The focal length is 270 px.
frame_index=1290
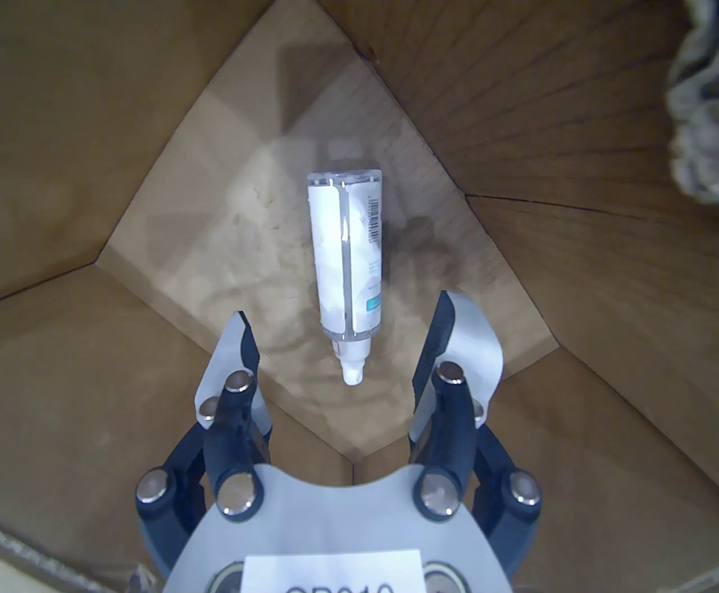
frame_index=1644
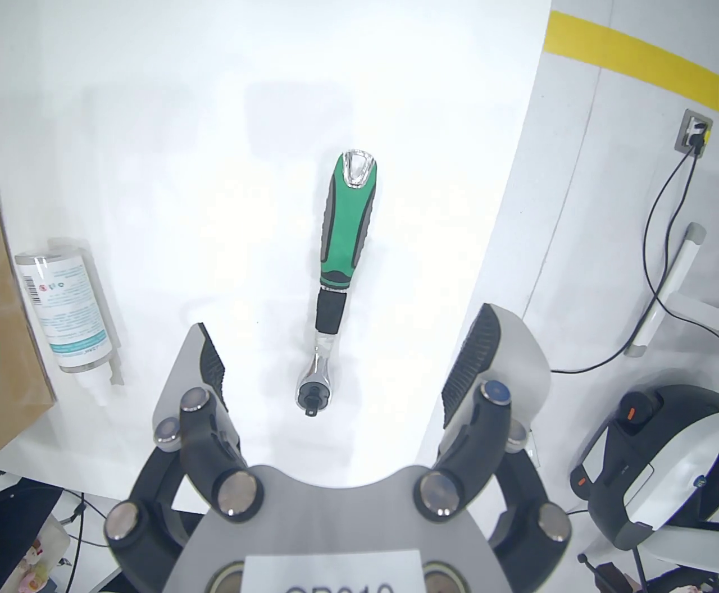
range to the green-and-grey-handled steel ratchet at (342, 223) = 16.4 cm
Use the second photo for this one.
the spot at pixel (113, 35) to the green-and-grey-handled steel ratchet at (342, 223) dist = 18.6 cm
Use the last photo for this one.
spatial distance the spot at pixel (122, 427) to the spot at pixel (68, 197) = 23.2 cm
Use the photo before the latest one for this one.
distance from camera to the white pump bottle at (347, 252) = 14.9 cm
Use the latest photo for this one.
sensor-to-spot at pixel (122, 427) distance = 27.3 cm
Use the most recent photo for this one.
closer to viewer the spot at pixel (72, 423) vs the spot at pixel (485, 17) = the spot at pixel (485, 17)
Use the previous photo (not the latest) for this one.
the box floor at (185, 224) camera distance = 18.2 cm
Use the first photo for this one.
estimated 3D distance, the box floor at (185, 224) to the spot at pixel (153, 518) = 17.0 cm
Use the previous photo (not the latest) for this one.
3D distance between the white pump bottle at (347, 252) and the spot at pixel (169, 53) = 11.6 cm
